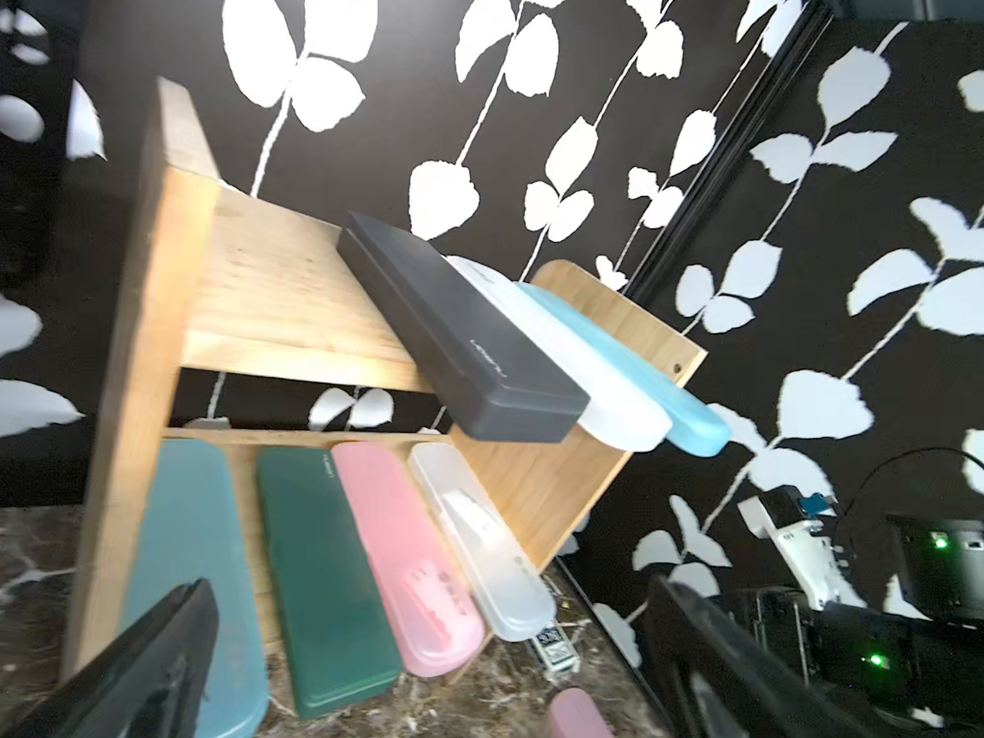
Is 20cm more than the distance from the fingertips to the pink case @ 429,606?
Nope
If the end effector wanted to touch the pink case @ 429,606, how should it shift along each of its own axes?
Left by 0.6cm; down by 23.1cm; forward by 16.1cm
